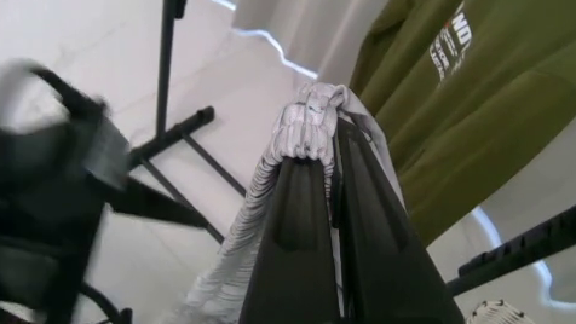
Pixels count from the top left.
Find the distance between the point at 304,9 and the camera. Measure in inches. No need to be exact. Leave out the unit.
51
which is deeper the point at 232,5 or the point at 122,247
point at 232,5
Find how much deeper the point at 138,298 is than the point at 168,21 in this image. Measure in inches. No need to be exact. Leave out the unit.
5
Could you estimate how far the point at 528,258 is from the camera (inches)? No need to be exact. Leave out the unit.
21
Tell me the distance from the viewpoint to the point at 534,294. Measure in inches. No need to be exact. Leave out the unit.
49
